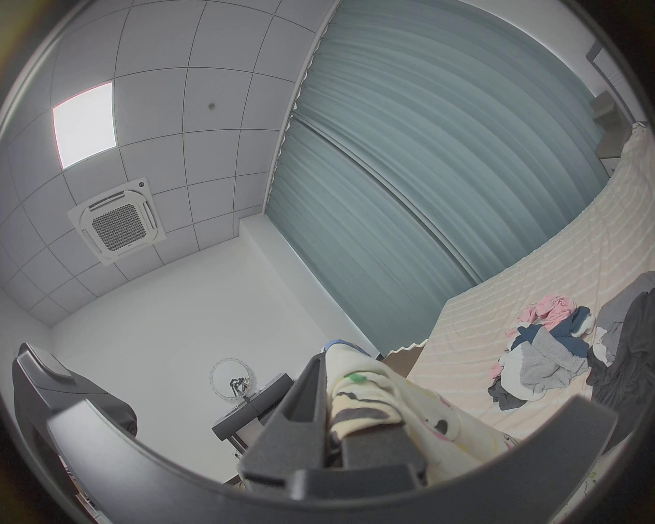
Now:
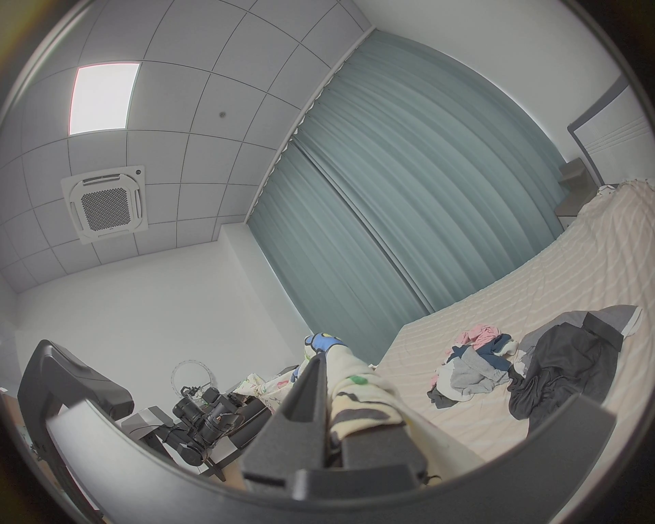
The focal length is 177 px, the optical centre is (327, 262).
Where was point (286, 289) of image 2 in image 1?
[315, 273]
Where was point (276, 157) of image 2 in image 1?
[281, 137]
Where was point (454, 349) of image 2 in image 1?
[521, 330]
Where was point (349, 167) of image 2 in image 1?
[360, 129]
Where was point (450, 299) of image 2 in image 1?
[500, 266]
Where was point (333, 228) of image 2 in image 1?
[354, 200]
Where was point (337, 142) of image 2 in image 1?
[342, 106]
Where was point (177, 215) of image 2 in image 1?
[192, 218]
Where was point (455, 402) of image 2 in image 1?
[524, 402]
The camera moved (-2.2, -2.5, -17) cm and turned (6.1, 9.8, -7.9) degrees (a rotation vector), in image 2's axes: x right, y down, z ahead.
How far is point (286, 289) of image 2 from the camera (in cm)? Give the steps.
In image 1: (315, 273)
Lens distortion: small
Corrected for the turn = (315, 273) rotated by (-6.1, -9.8, 7.9) degrees = (281, 289)
Shift in x = 281 - 286 = -5 px, too small to triangulate
Depth by eye ≈ 259.6 cm
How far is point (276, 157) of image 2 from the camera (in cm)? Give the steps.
In image 1: (281, 137)
Lens distortion: too large to triangulate
Depth by eye ≈ 212.0 cm
